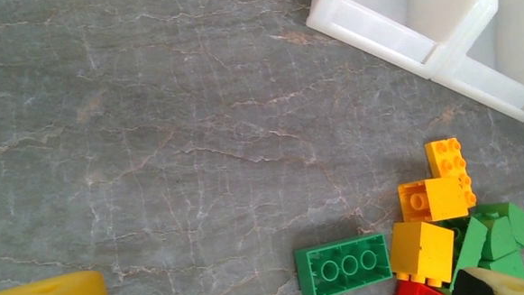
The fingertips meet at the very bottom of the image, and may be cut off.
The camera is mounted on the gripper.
How far away is the green brick from the hand's fingertips?
15.7 cm
